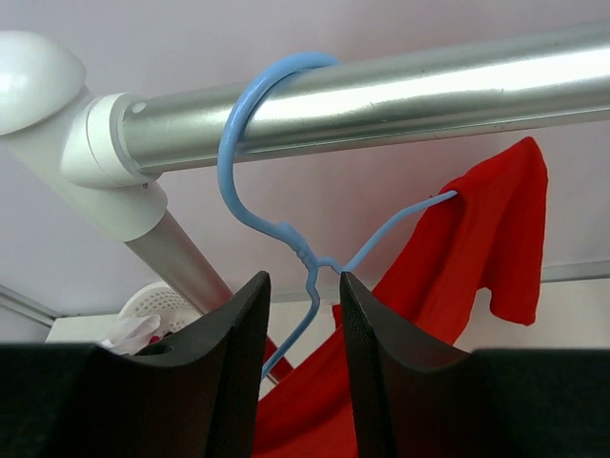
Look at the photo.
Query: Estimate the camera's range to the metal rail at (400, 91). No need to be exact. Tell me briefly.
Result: From where the picture was taken, the metal rail at (400, 91) is about 3 inches away.
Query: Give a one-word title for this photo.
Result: Laundry
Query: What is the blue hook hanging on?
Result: A silver metal rail
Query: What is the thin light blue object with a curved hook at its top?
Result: It is a clothes hanger.
